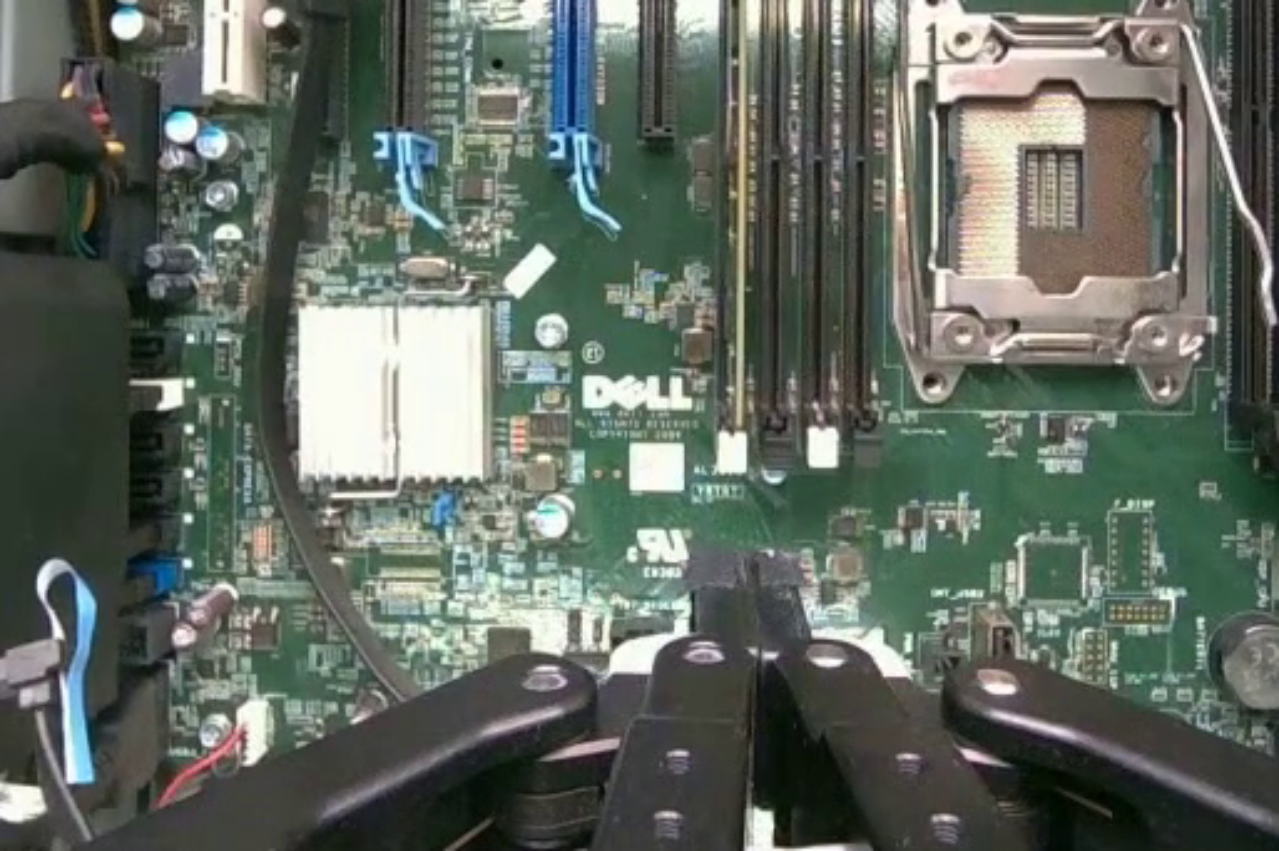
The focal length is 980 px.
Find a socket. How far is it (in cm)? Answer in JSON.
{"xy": [1053, 185], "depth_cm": 23.6}
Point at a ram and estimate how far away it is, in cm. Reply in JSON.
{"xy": [742, 98], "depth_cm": 23.6}
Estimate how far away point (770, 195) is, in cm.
23.7
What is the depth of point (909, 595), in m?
0.238
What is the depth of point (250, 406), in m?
0.241
